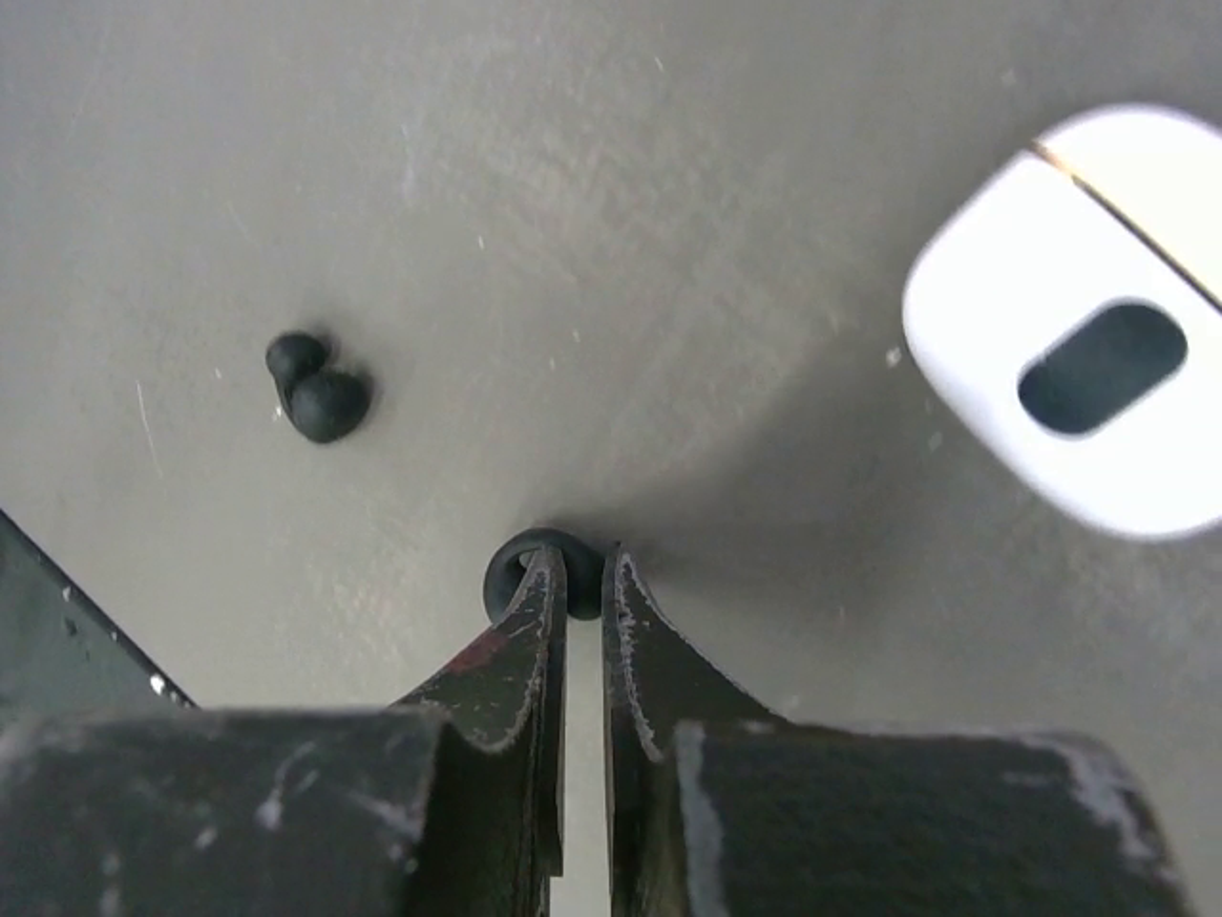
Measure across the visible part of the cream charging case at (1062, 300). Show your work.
Real size ≈ 5.0 cm
Edge pixels: (1062, 125), (1062, 509)
Size in pixels = 509 - 125 = 384 px
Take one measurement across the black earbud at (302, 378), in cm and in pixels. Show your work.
Real size ≈ 2.6 cm
Edge pixels: (269, 348), (355, 427)
Size in pixels = √((355 - 269)² + (427 - 348)²) = 117 px
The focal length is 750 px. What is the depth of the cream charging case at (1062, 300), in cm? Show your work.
Depth = focal length × real size / size in pixels = 750 × 5.0 / 384 = 9.8 cm
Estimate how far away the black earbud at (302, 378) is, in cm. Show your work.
Depth = focal length × real size / size in pixels = 750 × 2.6 / 117 = 16.7 cm
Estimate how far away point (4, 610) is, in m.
0.252
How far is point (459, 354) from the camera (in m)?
0.159
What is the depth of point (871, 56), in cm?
11.6
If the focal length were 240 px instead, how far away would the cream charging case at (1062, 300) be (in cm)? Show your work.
Depth = focal length × real size / size in pixels = 240 × 5.0 / 384 = 3.1 cm
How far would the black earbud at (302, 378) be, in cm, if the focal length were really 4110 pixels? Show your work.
Depth = focal length × real size / size in pixels = 4110 × 2.6 / 117 = 91.3 cm
